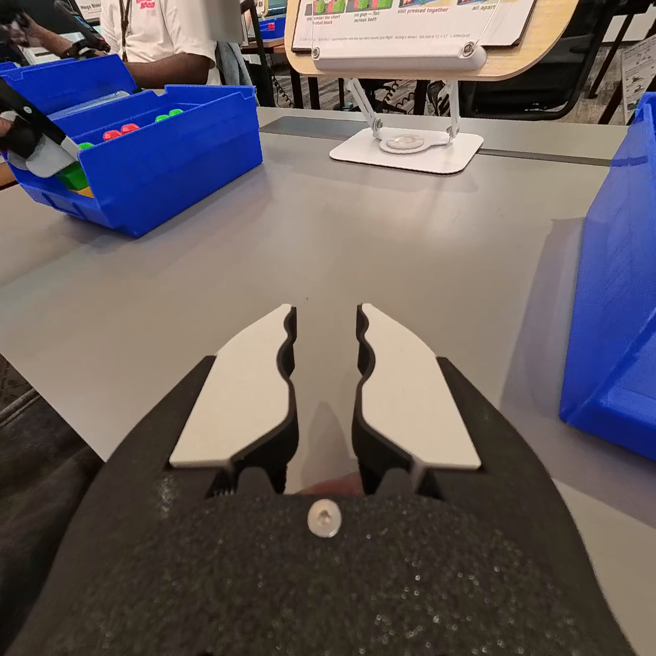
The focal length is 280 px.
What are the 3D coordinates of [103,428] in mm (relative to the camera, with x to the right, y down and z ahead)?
(-158, 71, 193)

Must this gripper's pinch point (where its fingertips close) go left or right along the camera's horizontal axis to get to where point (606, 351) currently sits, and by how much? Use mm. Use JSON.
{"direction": "right", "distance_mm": 136}

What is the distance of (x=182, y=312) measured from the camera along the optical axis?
263mm

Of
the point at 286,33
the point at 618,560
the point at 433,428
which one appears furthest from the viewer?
the point at 286,33

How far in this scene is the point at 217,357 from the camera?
9.2 cm

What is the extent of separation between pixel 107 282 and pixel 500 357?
39.1 centimetres

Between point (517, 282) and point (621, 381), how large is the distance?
103 millimetres

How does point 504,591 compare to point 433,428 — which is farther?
point 433,428

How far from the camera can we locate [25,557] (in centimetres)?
20.7

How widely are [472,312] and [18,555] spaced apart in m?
0.40

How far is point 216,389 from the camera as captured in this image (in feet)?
0.26

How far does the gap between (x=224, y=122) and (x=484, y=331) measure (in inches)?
17.34

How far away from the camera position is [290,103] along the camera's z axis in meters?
2.97

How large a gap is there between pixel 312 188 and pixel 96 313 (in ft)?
1.03

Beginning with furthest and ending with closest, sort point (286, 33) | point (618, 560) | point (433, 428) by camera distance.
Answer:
point (286, 33) > point (618, 560) > point (433, 428)

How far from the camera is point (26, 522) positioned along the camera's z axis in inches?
8.78

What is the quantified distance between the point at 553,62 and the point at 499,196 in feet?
5.12

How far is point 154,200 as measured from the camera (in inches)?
13.93

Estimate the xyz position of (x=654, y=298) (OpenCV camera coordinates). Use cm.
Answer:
(12.4, -1.1, 10.5)

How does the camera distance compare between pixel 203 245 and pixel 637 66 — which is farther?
pixel 637 66

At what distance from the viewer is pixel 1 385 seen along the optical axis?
49.7cm

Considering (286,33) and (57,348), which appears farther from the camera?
(286,33)

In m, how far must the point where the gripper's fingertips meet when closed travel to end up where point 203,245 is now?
0.26

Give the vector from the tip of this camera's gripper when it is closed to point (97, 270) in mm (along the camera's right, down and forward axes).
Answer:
(-267, -57, 176)

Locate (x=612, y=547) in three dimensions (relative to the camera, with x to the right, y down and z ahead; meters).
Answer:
(0.135, 0.104, 0.130)

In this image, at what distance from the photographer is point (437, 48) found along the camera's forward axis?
291 millimetres

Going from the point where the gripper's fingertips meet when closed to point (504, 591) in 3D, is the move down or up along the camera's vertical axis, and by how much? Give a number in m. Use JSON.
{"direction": "down", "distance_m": 0.049}
